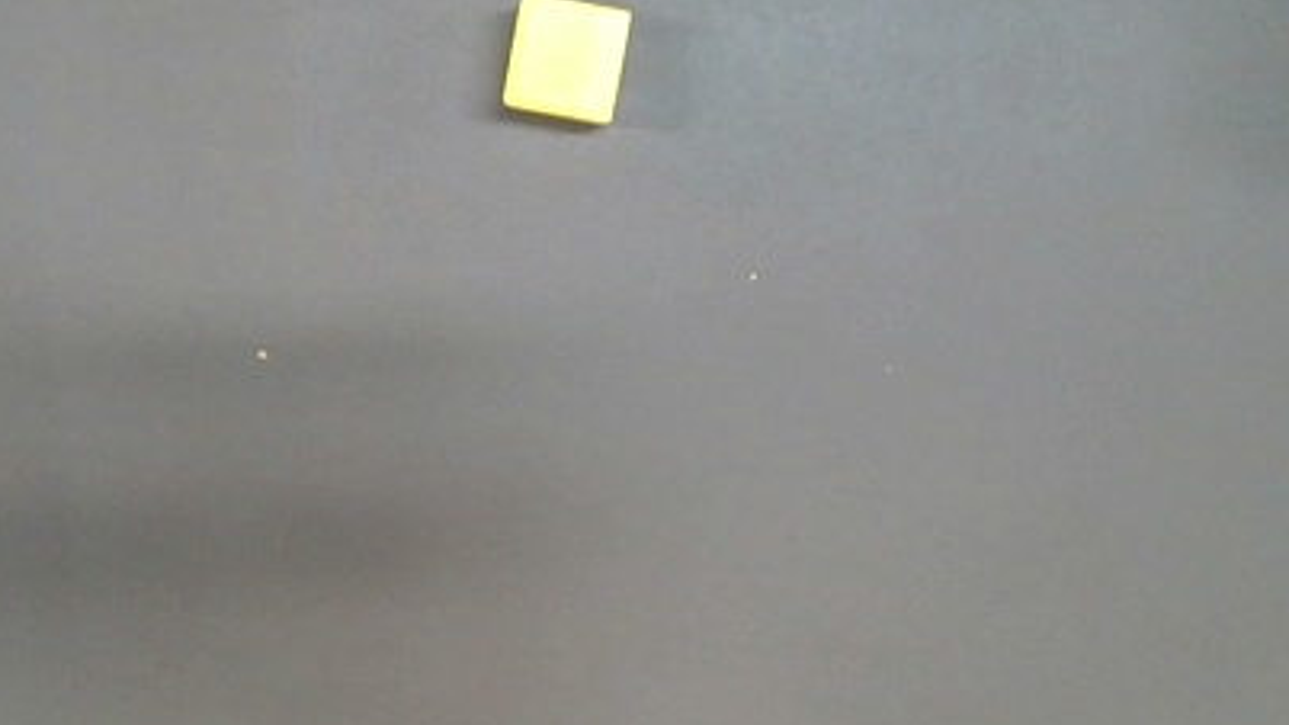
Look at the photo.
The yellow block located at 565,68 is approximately 0.050 meters in width.
